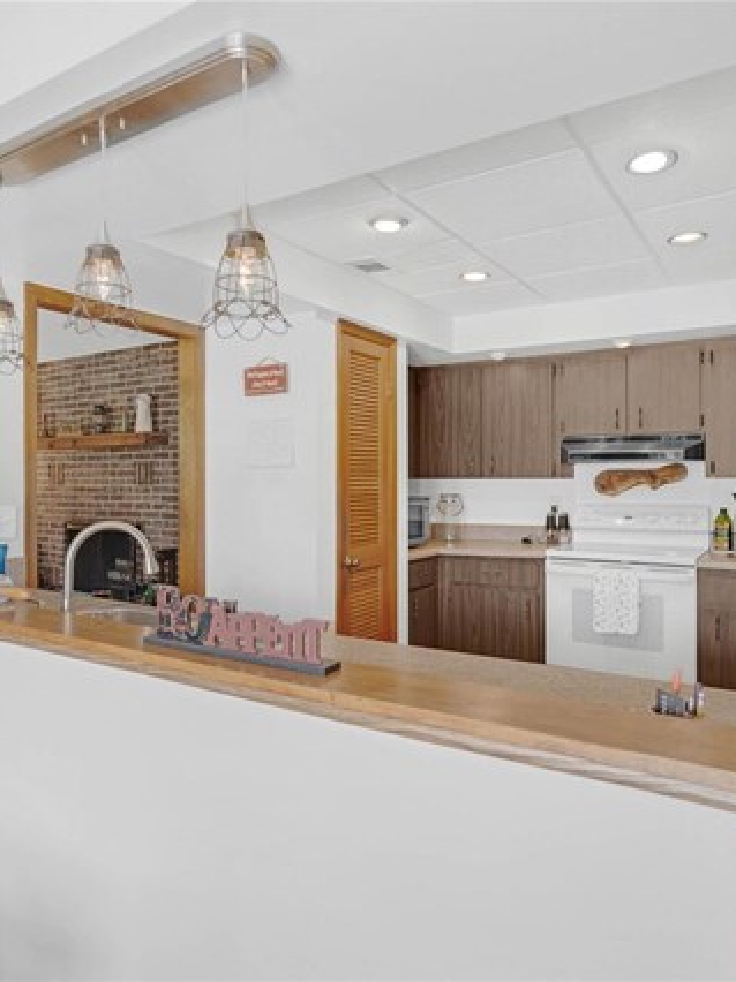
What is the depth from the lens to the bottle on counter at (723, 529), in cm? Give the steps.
Edge pixels: (722, 507), (722, 551)
Real span parallel to the image plane ≈ 27.3 cm
Apparent span = 551 − 507 = 44 px
Focal length ≈ 750 px
Distance = focal length × real span ÷ apparent span = 750 × 27.3 ÷ 44 = 465.3 cm
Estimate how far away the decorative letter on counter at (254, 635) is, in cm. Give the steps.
Edge pixels: (156, 621), (340, 662)
Real span parallel to the image plane ≈ 35.8 cm
Apparent span = √((340 − 156)² + (662 − 621)²) = 189 px
Distance = focal length × real span ÷ apparent span = 750 × 35.8 ÷ 189 = 142.1 cm
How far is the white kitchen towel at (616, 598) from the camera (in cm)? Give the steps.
Edge pixels: (616, 569), (616, 635)
Real span parallel to the image plane ≈ 38.9 cm
Apparent span = 635 − 569 = 66 px
Distance = focal length × real span ÷ apparent span = 750 × 38.9 ÷ 66 = 442.0 cm
